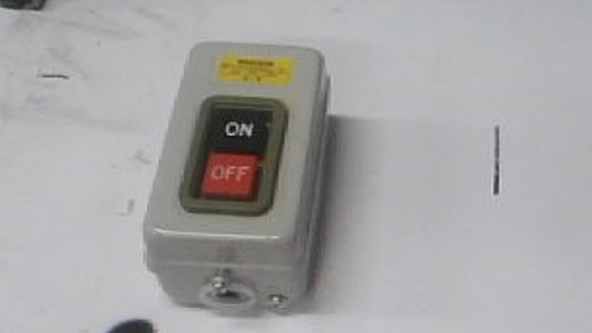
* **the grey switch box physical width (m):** 0.06
